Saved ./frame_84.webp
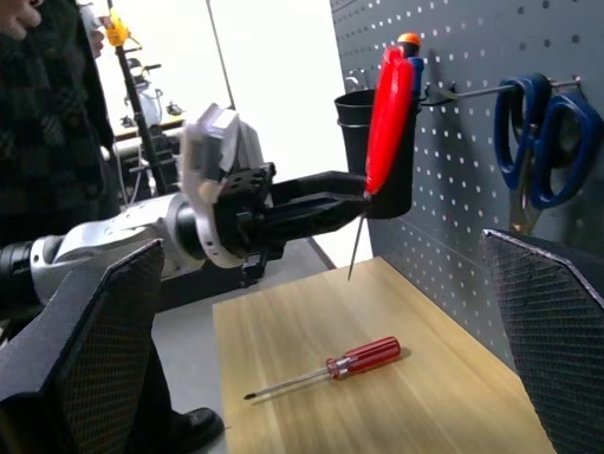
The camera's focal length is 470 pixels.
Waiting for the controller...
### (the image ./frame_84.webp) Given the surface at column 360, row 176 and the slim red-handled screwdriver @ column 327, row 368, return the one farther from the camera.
slim red-handled screwdriver @ column 327, row 368

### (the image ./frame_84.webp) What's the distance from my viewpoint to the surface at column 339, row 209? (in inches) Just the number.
12.7

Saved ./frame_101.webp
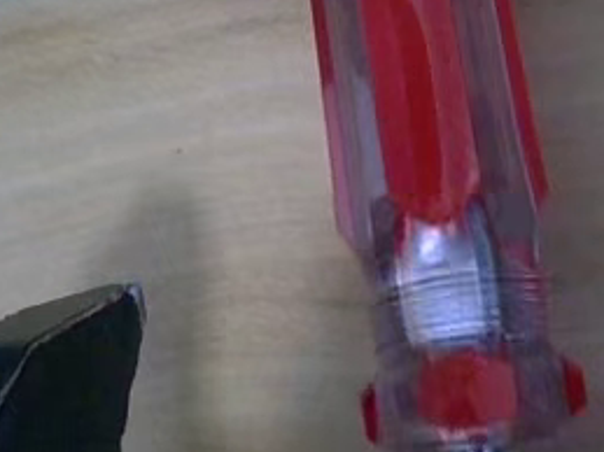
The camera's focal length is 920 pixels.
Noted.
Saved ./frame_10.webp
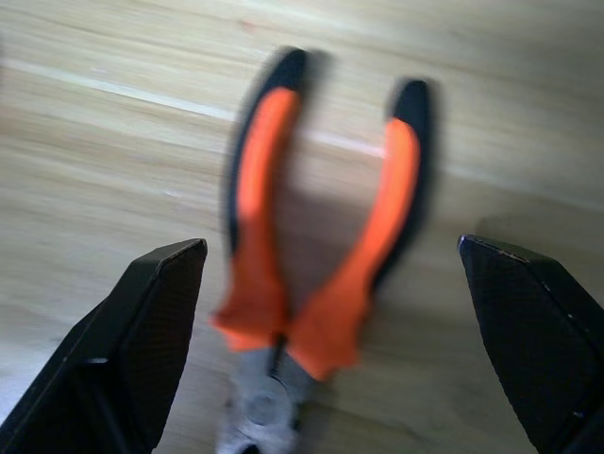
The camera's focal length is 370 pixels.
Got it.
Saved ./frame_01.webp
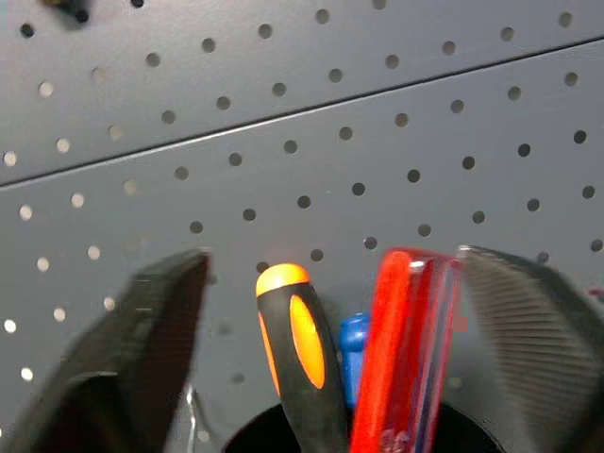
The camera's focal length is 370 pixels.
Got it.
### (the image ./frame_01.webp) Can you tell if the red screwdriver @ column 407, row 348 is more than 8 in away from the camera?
No.

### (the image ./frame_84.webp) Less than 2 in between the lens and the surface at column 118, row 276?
No.

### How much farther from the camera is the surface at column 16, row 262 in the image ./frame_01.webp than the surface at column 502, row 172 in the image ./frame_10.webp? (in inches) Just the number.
3.9

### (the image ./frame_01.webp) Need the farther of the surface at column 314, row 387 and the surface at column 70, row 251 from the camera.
surface at column 70, row 251

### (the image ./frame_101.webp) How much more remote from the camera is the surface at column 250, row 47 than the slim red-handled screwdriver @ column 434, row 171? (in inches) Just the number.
1.3

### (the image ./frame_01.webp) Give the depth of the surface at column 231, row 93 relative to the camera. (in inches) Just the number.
7.9

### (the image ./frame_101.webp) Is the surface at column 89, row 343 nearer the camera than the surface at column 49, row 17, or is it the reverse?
surface at column 89, row 343

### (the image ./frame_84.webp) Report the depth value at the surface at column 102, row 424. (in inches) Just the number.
2.7

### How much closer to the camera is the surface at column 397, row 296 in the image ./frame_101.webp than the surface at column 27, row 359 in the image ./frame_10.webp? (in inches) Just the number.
0.9

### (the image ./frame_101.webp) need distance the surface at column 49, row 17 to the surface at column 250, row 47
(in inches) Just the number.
1.3

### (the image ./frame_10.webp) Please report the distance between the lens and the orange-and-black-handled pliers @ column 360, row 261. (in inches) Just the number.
4.0

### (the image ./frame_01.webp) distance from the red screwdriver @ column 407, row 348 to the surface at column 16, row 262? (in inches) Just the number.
8.7

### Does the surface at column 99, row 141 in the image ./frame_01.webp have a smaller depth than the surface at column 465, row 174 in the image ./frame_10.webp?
No.

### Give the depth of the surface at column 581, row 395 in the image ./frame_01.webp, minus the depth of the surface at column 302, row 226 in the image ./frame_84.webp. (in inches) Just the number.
-10.5

